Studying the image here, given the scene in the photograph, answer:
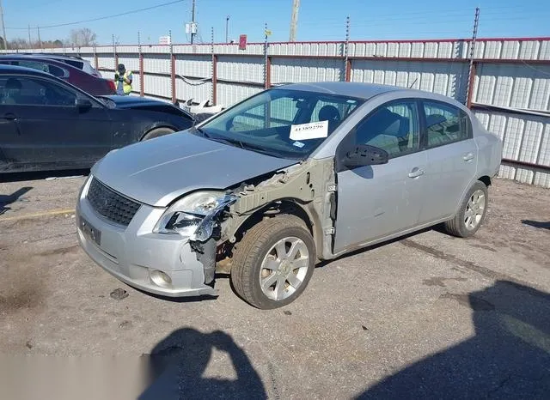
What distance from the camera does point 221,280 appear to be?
13.6 ft

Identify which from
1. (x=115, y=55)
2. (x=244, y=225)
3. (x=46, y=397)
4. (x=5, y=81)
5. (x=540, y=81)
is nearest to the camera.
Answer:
(x=46, y=397)

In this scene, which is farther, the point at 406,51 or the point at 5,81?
the point at 406,51

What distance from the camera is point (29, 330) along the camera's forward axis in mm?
3268

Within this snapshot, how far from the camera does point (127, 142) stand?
7.24m

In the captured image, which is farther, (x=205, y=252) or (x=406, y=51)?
(x=406, y=51)

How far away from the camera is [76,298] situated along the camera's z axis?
371 centimetres

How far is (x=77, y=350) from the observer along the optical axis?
10.1 ft

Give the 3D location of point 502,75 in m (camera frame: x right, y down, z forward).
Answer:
(3.86, -2.11, 8.11)

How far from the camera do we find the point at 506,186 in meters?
8.02

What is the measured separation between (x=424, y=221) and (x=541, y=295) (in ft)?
3.94

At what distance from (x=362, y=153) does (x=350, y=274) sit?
3.94 feet

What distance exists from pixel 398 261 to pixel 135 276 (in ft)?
8.63

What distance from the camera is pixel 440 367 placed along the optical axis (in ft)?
10.2

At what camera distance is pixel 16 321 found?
337 centimetres

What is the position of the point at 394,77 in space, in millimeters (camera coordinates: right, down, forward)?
(2374, -2443, 9531)

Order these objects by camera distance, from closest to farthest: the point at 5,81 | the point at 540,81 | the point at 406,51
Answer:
1. the point at 5,81
2. the point at 540,81
3. the point at 406,51

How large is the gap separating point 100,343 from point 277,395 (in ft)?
4.10

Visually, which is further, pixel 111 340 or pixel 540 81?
pixel 540 81

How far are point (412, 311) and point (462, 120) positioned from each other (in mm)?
2392

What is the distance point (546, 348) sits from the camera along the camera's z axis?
11.1 feet

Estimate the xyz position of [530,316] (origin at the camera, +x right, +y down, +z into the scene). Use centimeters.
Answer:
(206, 94, 385)

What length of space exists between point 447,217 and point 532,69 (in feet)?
13.6
